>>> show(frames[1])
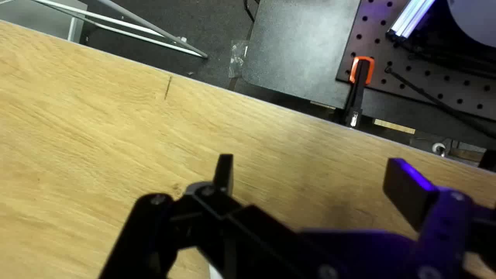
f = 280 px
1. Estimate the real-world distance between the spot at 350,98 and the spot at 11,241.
Roughly 48.6 centimeters
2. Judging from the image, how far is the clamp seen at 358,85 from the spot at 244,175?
Roughly 21.9 centimeters
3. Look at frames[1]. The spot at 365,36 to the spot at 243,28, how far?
Roughly 89.3 centimeters
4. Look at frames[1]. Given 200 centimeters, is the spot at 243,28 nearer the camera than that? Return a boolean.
True
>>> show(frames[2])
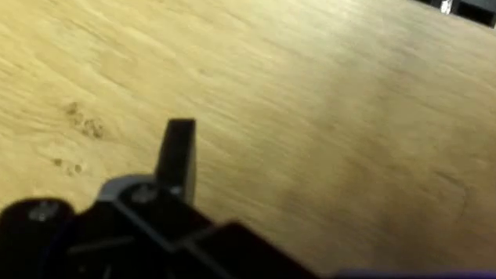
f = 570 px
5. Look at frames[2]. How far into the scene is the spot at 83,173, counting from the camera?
Roughly 31.2 centimeters
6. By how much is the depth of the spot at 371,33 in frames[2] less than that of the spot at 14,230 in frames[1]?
8.1 centimeters
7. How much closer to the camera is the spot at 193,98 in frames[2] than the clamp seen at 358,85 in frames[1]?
10.3 centimeters
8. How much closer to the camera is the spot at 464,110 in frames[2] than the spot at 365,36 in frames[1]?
13.6 centimeters
